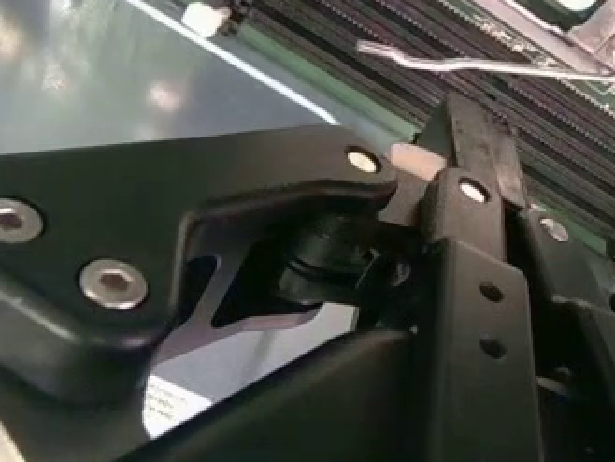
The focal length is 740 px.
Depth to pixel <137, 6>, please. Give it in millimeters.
Approx. 212 mm

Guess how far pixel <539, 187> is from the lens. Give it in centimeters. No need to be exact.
Approx. 22 cm

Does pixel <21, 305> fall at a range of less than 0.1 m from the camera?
Yes

